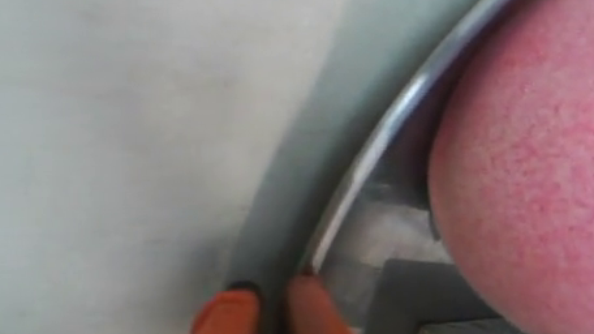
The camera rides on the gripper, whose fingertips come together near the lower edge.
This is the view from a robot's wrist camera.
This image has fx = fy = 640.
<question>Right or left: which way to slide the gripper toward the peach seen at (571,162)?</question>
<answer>right</answer>
